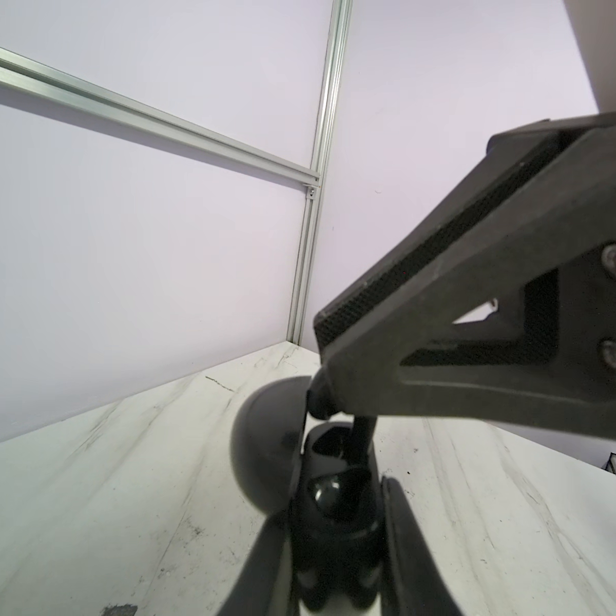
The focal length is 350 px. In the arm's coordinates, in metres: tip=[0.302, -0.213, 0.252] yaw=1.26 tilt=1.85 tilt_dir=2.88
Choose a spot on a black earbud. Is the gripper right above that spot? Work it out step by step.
Black earbud: pixel (362, 434)
Spot straight below the gripper: (343, 499)
Offset right in the image ~ 0.002 m
Offset up in the image ~ -0.002 m
Image right, in the arm's axes = (cos(yaw), sin(yaw)) = (cos(1.26), sin(1.26)) = (0.306, 0.952)
Image up, in the arm's axes = (-sin(yaw), cos(yaw)) = (-0.952, 0.306)
Move = offset right * image right + offset up * image up = 0.002 * (0.306, 0.952) + (-0.002) * (-0.952, 0.306) = (0.003, 0.001) m
New position = tip + move = (0.302, -0.213) + (0.003, 0.001) = (0.305, -0.212) m
Distance to move = sqrt(0.003**2 + 0.001**2) = 0.003 m
Lined up (within 0.02 m)? 0.003 < 0.02, so yes
